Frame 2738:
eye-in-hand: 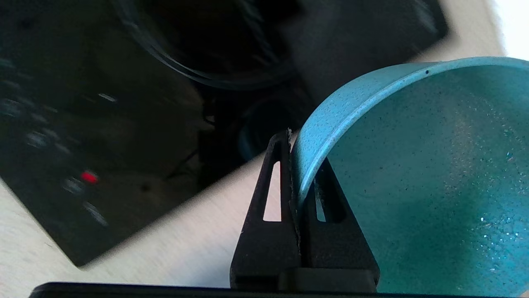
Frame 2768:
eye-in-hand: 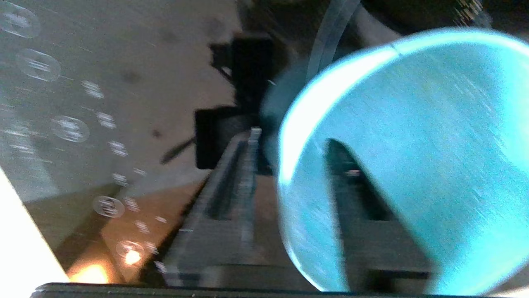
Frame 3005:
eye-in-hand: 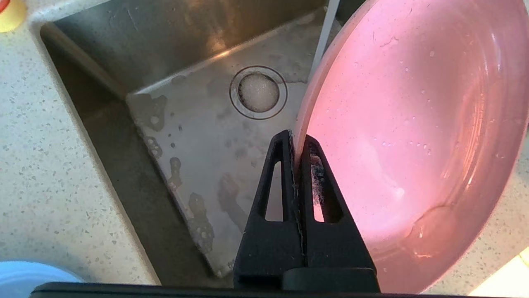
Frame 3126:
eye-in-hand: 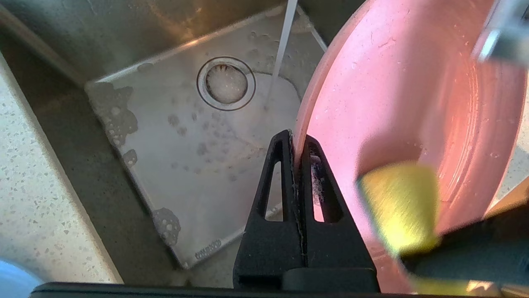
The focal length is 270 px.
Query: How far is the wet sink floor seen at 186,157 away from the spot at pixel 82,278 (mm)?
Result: 276 millimetres
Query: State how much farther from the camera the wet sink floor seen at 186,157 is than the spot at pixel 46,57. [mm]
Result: 113 millimetres
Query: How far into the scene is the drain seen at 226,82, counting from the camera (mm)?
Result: 545 millimetres
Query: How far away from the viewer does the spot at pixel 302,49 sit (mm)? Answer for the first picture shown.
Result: 261 millimetres
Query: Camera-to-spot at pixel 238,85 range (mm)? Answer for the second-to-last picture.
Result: 547 millimetres
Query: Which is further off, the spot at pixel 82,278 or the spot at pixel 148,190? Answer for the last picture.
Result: the spot at pixel 148,190
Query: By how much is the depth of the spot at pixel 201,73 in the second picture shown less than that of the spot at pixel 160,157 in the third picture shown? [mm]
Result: 338 millimetres
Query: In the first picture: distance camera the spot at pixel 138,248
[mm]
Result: 274 millimetres
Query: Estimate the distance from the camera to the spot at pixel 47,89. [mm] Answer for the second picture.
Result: 148 millimetres
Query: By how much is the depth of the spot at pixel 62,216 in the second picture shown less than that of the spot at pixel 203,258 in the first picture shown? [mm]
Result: 111 millimetres
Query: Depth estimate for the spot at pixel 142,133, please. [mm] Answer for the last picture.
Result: 487 millimetres
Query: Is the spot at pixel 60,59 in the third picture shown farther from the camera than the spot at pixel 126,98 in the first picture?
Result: yes
